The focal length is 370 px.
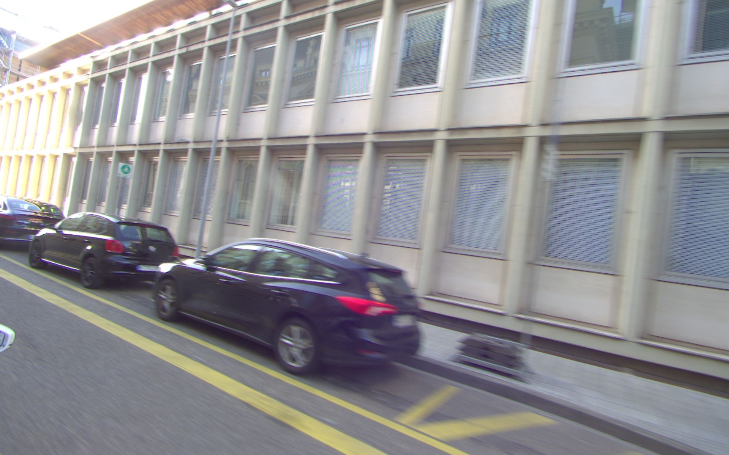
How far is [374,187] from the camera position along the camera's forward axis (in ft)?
31.9

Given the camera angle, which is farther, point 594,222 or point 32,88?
point 32,88

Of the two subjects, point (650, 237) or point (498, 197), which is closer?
point (650, 237)

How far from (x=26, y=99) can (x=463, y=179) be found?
3000 centimetres

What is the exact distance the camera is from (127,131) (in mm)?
17116

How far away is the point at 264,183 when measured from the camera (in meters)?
11.7

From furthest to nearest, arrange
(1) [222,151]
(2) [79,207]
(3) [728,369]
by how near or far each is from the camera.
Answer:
(2) [79,207], (1) [222,151], (3) [728,369]

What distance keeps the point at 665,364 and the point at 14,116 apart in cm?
3605

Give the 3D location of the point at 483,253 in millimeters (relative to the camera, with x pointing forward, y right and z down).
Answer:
(8119, 2542, 324)

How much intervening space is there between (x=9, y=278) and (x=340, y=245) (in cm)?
678

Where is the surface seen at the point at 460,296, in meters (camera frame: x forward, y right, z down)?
(8.26, 2.08, 1.25)

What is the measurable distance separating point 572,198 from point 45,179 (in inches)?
1026

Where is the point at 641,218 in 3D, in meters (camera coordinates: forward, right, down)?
(6.41, 4.71, -0.32)

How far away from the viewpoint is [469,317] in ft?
25.6

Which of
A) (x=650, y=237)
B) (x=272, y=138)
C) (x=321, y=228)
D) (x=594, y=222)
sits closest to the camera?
(x=650, y=237)

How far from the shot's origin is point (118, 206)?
667 inches

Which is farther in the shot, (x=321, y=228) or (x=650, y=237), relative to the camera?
(x=321, y=228)

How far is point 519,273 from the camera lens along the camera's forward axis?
738 cm

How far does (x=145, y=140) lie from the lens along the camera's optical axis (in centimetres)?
1600

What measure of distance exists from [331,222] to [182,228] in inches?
262

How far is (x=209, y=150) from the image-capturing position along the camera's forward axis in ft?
43.7

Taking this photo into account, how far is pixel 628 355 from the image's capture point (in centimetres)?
634

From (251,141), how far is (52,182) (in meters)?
16.8
